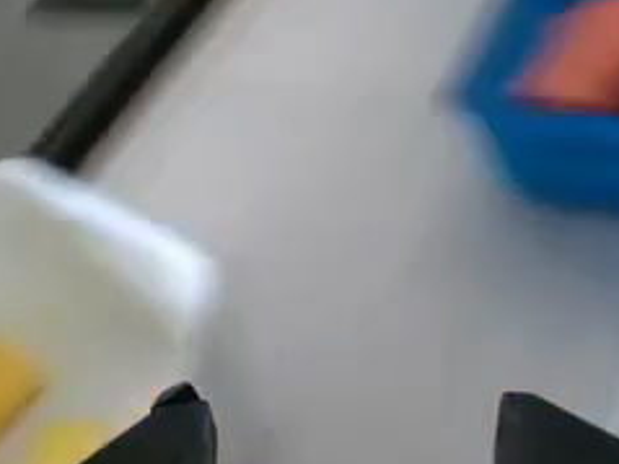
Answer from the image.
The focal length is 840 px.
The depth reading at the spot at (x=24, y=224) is 0.322 metres.
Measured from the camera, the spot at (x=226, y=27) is 0.479 metres away.
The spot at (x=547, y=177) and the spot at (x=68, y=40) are 2.149 metres apart.
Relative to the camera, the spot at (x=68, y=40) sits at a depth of 2.268 metres.
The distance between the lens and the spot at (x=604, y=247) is 0.312 metres.
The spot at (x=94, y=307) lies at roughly 0.346 metres from the camera.
